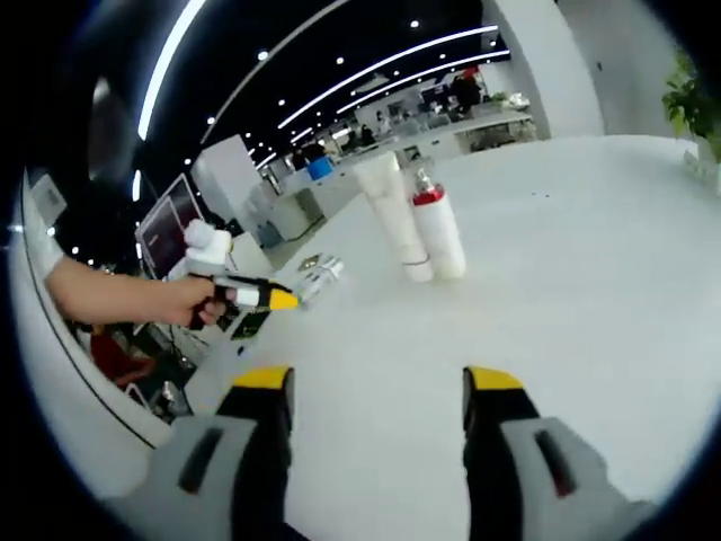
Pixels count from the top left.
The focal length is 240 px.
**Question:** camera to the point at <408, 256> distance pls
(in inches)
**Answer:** About 12.9 in.

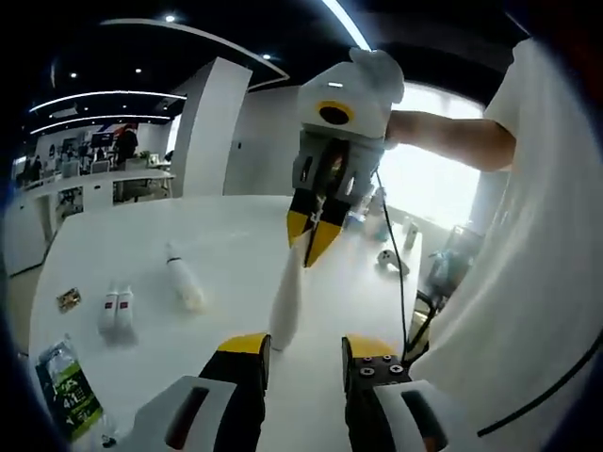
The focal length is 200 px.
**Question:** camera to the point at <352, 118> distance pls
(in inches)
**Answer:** About 4.9 in.

